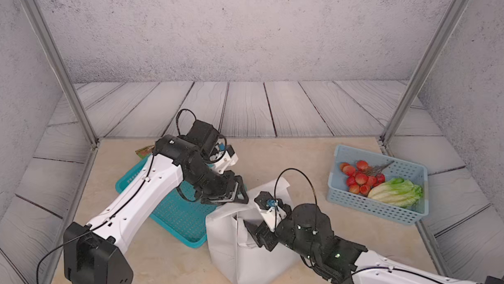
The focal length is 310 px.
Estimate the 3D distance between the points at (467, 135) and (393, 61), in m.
0.323
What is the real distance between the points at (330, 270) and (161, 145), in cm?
39.9
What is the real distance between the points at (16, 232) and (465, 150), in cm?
124.9
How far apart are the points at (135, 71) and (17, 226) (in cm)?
58.2
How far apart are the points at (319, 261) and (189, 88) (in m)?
0.738
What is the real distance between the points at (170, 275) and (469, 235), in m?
0.846
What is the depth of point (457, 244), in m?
0.909
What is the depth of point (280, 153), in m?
1.202
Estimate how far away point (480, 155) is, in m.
0.823
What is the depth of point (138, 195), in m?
0.511
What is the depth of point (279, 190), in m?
0.764
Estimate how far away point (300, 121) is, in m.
1.216
